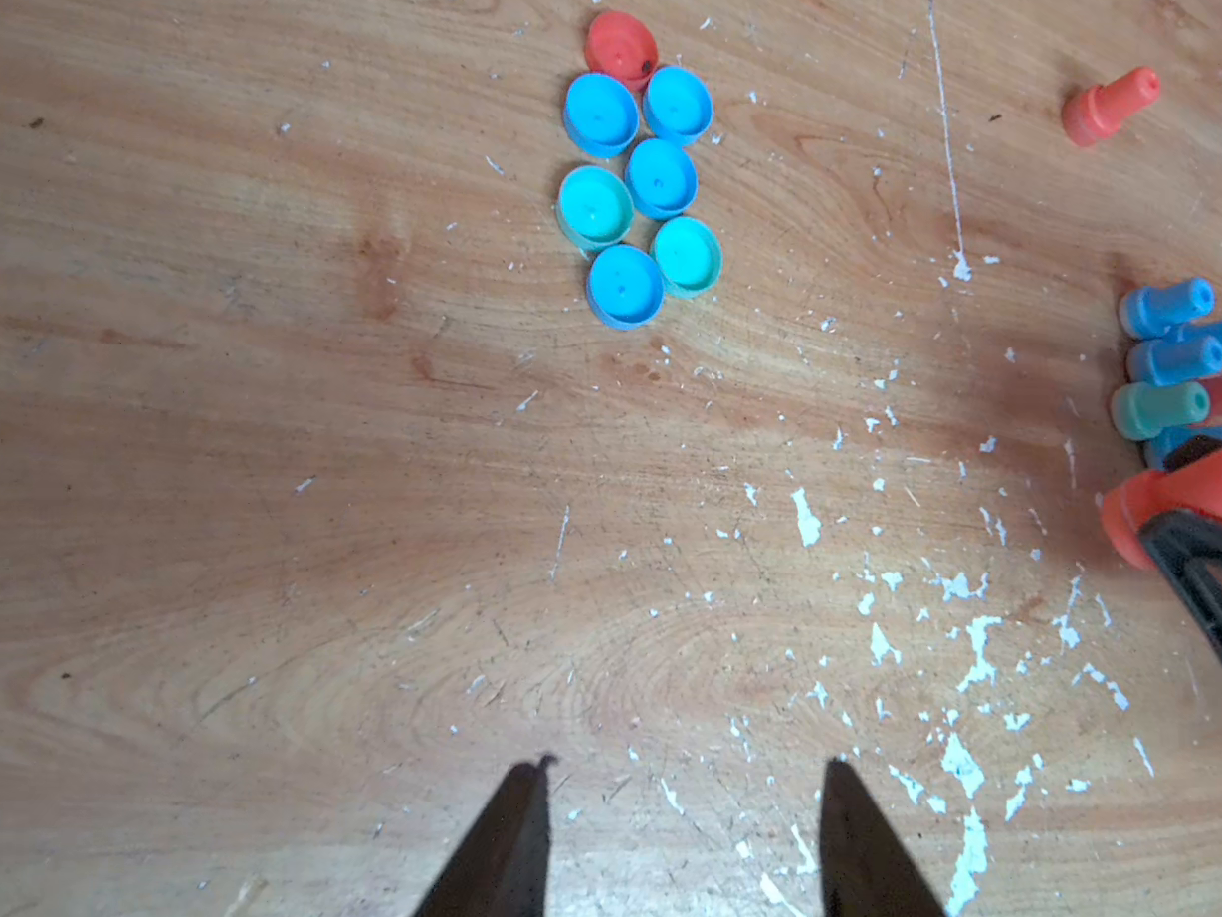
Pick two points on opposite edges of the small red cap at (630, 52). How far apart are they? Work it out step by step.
Physical size ≈ 2.7 cm
Edge pixels: (588, 30), (656, 66)
Size in the image = √((656 − 588)² + (66 − 30)²) = 77 px
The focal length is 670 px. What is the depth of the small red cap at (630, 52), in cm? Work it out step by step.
Depth = focal length × physical size / size in the image = 670 × 2.7 / 77 = 23.5 cm
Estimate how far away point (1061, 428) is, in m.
0.315
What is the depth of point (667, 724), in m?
0.217
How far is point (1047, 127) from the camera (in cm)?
34.9
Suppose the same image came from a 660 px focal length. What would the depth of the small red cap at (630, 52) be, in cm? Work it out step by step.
Depth = focal length × physical size / size in the image = 660 × 2.7 / 77 = 23.1 cm
